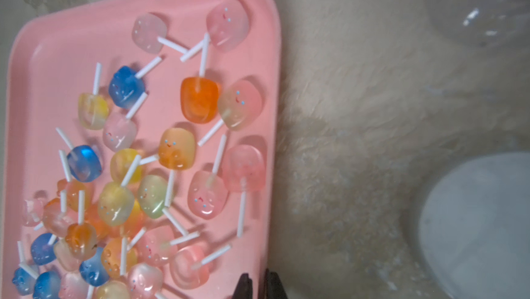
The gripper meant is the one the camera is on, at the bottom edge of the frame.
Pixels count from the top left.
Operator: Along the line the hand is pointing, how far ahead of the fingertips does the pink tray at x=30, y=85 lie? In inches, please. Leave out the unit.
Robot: 4.7
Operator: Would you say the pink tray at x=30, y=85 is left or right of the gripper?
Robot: left
